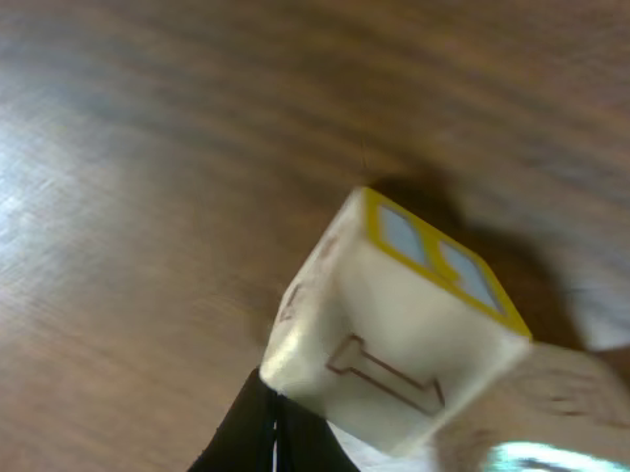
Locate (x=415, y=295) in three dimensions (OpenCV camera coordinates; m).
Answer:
(0.015, 0.009, 0.066)

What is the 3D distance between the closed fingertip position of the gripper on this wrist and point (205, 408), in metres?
0.031

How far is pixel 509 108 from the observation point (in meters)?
0.080

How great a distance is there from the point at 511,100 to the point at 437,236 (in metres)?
0.028

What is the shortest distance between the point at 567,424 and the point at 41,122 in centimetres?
11.9

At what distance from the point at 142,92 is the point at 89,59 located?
0.50 inches

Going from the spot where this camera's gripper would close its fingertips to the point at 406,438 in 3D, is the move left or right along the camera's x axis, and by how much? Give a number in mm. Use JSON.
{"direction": "right", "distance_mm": 25}

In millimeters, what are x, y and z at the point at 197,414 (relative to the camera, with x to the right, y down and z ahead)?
(-33, 50, 115)

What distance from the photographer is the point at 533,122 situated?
0.263 ft

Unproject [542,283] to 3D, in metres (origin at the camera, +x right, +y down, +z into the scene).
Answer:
(0.046, 0.010, 0.091)

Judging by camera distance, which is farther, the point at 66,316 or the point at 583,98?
the point at 66,316

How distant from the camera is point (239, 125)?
85 millimetres

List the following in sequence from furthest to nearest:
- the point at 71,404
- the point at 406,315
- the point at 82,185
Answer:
the point at 71,404
the point at 82,185
the point at 406,315

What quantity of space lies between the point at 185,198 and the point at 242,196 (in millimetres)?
13

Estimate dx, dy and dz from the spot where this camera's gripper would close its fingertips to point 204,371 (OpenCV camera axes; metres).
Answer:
(-0.020, 0.001, 0.015)

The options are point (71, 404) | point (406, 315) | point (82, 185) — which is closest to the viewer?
point (406, 315)

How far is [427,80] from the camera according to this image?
7.9cm

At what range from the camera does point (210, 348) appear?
0.349ft

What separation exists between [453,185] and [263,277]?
0.045 metres

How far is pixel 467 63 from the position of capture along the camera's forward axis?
0.077m

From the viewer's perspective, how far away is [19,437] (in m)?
0.128

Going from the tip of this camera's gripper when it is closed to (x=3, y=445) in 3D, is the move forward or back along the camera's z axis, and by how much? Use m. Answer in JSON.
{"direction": "forward", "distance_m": 0.036}

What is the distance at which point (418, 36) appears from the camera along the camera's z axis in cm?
7.7

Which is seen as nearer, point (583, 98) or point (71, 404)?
point (583, 98)

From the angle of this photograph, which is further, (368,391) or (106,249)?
(106,249)

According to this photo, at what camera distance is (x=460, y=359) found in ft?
0.227

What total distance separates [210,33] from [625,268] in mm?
92
